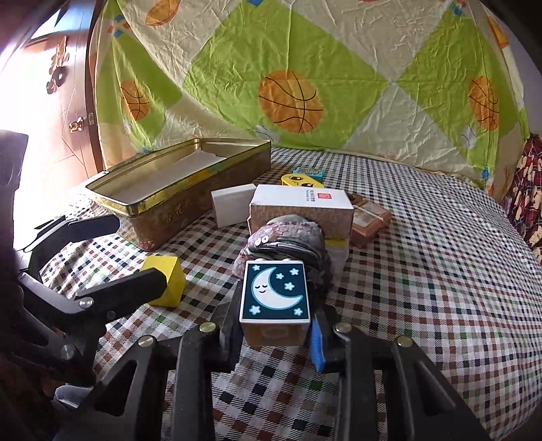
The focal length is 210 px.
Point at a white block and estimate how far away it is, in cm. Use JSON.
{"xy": [230, 203], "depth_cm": 20.2}
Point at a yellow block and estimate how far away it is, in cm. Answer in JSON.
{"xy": [294, 179], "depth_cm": 24.7}
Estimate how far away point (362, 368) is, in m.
0.053
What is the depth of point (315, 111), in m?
0.414
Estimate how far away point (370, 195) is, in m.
0.286
